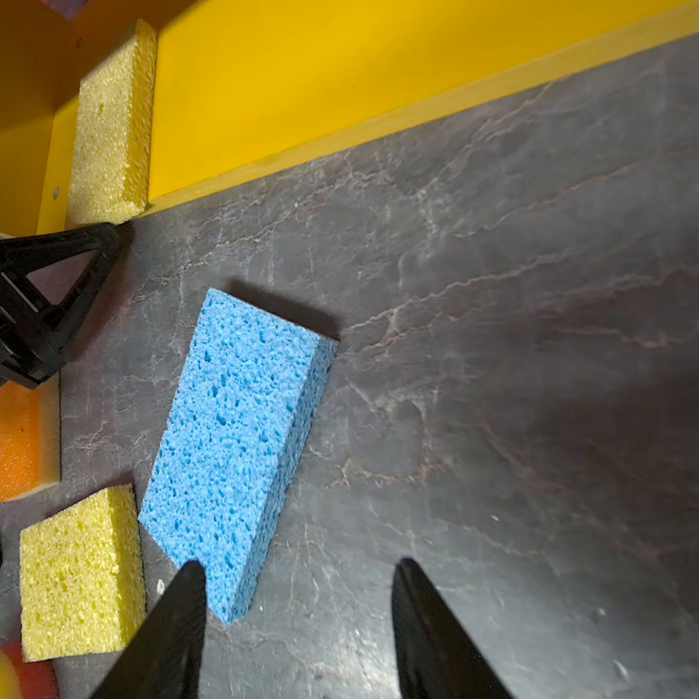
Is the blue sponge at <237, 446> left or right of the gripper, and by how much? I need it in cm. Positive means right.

-2.4

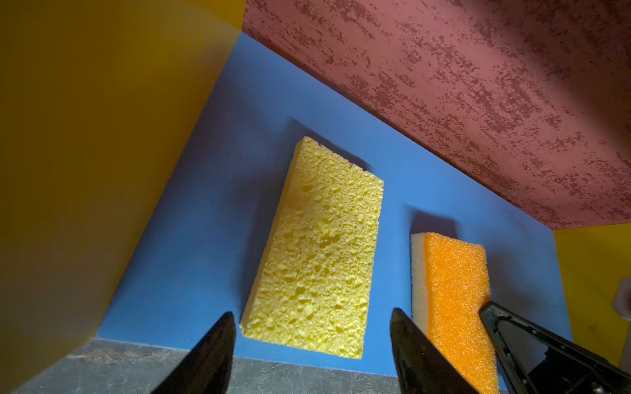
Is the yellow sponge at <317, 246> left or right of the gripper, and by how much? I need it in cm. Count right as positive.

+0.3

